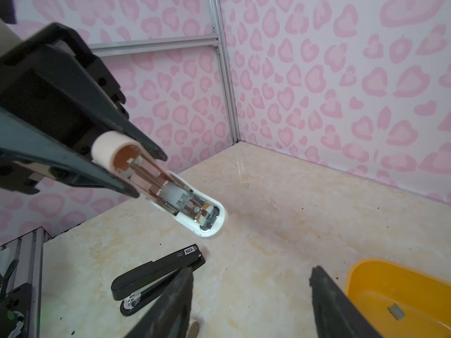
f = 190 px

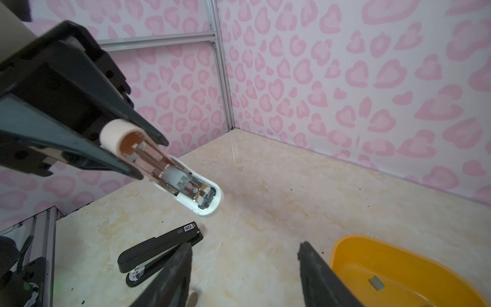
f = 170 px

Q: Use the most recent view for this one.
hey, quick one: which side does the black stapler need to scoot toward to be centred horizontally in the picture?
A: right
